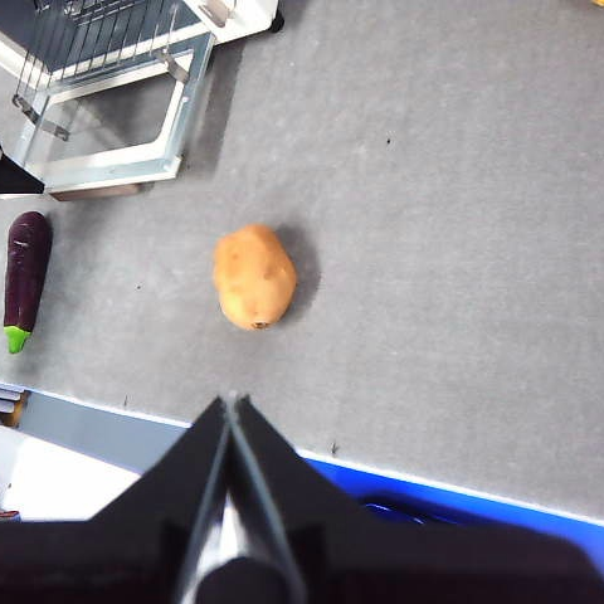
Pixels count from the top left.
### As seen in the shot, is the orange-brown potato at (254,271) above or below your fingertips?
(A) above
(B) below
(A)

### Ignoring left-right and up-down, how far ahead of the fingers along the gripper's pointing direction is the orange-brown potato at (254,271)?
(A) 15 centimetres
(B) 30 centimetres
(B)

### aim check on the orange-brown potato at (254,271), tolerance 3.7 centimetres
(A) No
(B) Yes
(A)

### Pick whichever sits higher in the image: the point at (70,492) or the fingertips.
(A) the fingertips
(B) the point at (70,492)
(A)

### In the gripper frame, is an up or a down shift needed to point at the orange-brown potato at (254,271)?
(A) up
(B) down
(B)

